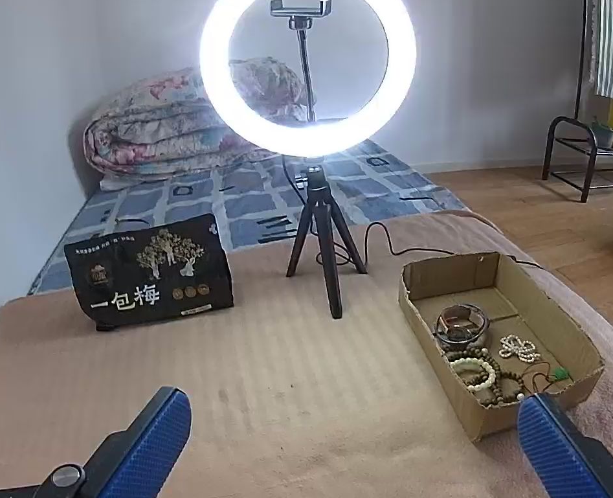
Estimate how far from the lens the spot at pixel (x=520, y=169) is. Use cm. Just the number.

201

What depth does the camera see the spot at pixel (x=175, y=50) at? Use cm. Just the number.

142

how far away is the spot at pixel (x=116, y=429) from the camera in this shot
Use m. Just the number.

0.39

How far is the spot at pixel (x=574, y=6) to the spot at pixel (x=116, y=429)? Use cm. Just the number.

271

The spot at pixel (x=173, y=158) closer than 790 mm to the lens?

no

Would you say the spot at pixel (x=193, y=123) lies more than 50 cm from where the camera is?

yes

